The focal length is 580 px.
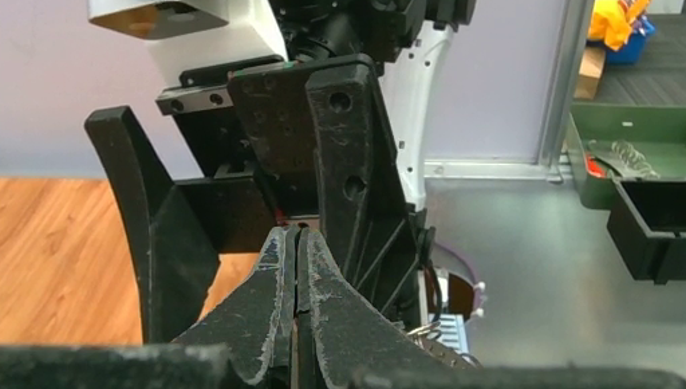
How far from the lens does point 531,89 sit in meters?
0.878

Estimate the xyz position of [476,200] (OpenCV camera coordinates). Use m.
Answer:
(0.195, 0.008, 0.874)

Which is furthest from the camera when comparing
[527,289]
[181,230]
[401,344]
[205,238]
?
[527,289]

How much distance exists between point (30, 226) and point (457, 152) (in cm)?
67.2

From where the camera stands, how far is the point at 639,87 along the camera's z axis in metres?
2.967

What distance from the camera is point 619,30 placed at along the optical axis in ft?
9.665

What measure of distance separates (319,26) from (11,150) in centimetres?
90.8

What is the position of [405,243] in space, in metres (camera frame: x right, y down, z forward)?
(0.026, 0.021, 0.254)

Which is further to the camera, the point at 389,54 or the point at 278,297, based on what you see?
the point at 389,54

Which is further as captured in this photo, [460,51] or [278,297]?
[460,51]

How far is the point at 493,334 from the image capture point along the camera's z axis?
673mm

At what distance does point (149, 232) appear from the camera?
245 mm

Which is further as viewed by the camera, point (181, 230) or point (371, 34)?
point (371, 34)

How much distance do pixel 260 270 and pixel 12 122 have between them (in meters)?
1.012

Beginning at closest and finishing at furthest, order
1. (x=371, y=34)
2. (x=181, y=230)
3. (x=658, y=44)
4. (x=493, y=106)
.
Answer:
(x=181, y=230)
(x=371, y=34)
(x=493, y=106)
(x=658, y=44)

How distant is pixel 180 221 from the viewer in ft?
0.868

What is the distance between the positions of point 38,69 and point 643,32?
10.293ft

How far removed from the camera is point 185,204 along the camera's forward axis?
27.0 centimetres

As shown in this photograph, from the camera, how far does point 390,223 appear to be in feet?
0.796

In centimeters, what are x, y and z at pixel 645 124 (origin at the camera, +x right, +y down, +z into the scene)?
(48.3, -11.4, 95.8)

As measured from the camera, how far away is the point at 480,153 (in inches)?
37.37

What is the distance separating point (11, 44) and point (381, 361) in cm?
98.9

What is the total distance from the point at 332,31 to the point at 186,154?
723mm
